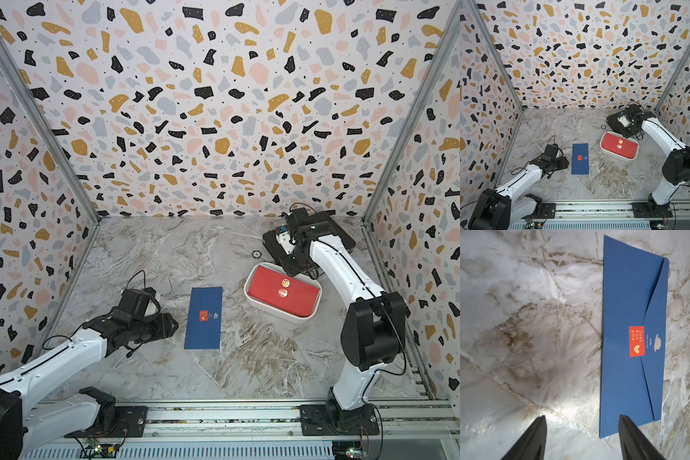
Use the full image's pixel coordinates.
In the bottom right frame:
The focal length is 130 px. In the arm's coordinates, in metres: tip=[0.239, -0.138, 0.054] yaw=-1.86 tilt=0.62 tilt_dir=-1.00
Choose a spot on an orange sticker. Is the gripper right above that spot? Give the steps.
Orange sticker: pixel (636, 341)
Where the gripper would land: (565, 399)
Error right in the image ≈ 0.096 m
Error up in the image ≈ 0.058 m
Image right, in the arm's axes = (cos(yaw), sin(yaw)) = (cos(-1.86), sin(-1.86)) = (-0.285, -0.958)
Image up, in the arm's axes = (-sin(yaw), cos(yaw)) = (0.958, -0.285)
Move = error right × image right + error up × image up = 0.096 × (-0.285, -0.958) + 0.058 × (0.958, -0.285) = (0.028, -0.108) m
New position = tip + move = (0.239, -0.138) + (0.028, -0.108) = (0.267, -0.246) m
Length of the move = √(0.028² + (-0.108)²) = 0.112 m
Lined up (within 0.02 m)? 0.112 ≥ 0.02, so no
